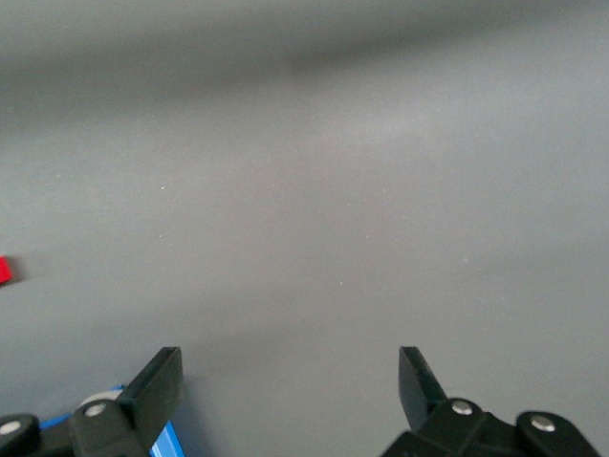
Question: Give the 3D distance separating the red cube near (4, 271) and point (239, 298). (Unit: mm) Tell me briefly.
Answer: It comes to 343 millimetres.

Question: Less than 1000 millimetres from the camera: is that where point (113, 188) is? Answer yes or no.
Answer: Yes

Question: Give me the range from the camera to the red cube near (4, 271). (Unit: mm) Tell me briefly.
Answer: That's 536 millimetres.

Question: At what distance from the camera does point (239, 177) appear (mm)? Tell me briefly.
Answer: Close to 530 millimetres.

Question: Tell me how far into the scene point (488, 133) sits, measured from the camera. (Unit: mm) Tell me briefly.
Answer: 527 millimetres or so.

Question: How far is point (239, 298) from me, looking through this camera (mm)? Tell me briefly.
Answer: I'd say 552 millimetres.

Question: Point (64, 186) — depth (mm)? Tell me briefly.
Answer: I'd estimate 529 millimetres.

